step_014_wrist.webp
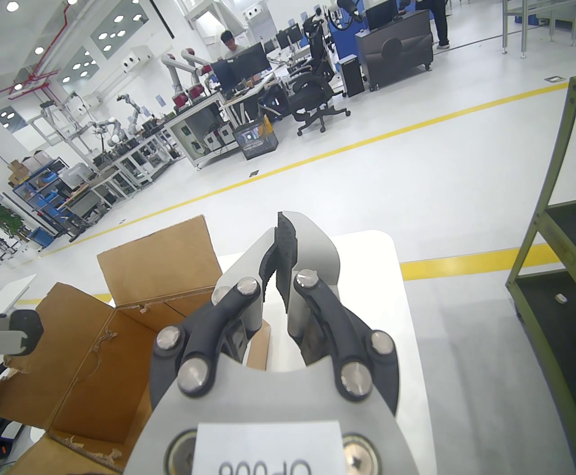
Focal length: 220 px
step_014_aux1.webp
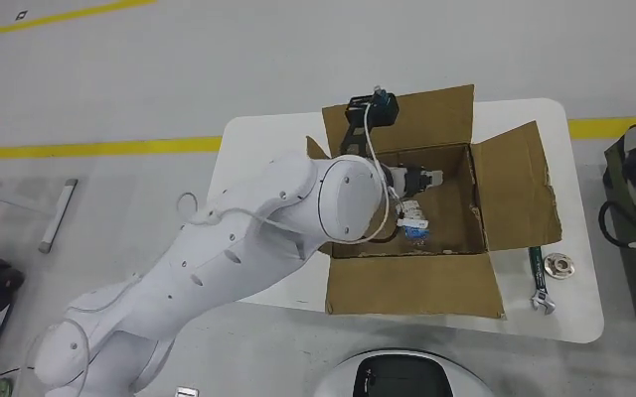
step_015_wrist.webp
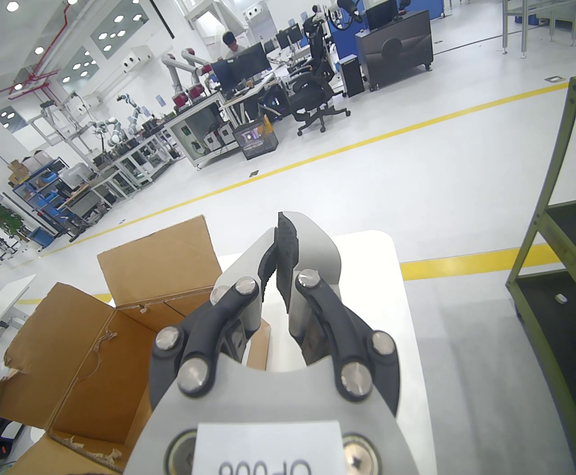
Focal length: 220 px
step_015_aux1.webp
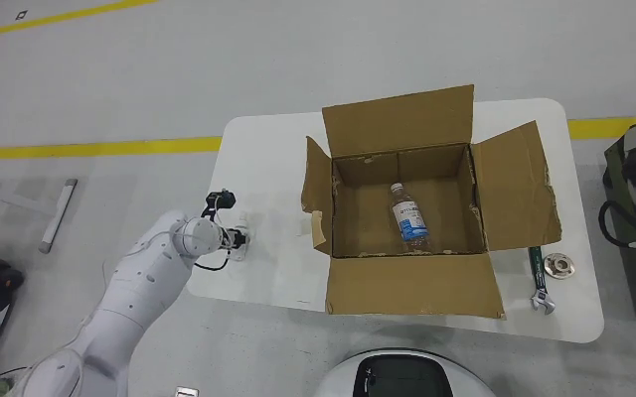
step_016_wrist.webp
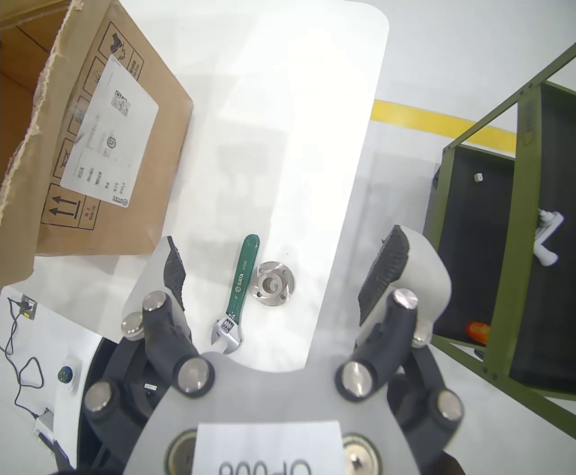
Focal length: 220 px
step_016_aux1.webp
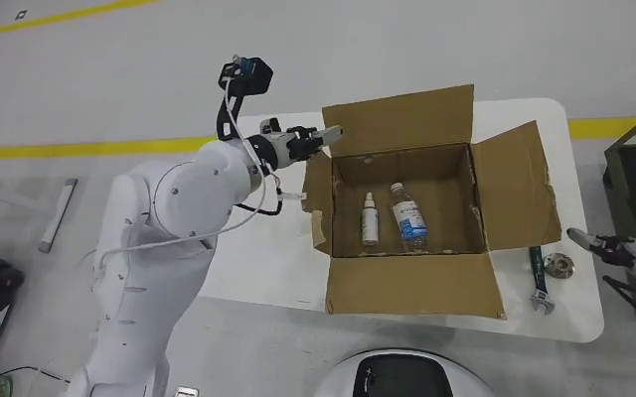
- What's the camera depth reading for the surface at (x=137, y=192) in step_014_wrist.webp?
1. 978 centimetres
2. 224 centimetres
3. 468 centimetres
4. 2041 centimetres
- 3. 468 centimetres
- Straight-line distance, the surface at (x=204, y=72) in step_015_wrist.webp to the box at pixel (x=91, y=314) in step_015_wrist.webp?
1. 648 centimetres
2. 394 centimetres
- 2. 394 centimetres
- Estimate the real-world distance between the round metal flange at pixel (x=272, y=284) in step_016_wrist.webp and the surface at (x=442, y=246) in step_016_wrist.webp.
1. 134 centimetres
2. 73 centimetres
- 2. 73 centimetres
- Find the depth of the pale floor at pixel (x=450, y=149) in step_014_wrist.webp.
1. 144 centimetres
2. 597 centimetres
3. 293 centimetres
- 1. 144 centimetres
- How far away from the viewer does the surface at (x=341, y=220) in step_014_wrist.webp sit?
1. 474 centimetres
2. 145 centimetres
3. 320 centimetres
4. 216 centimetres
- 2. 145 centimetres
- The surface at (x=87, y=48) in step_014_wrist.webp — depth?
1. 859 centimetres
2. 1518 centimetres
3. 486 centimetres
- 3. 486 centimetres
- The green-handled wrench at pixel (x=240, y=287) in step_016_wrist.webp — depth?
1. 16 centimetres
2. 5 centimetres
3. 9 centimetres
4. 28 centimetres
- 4. 28 centimetres
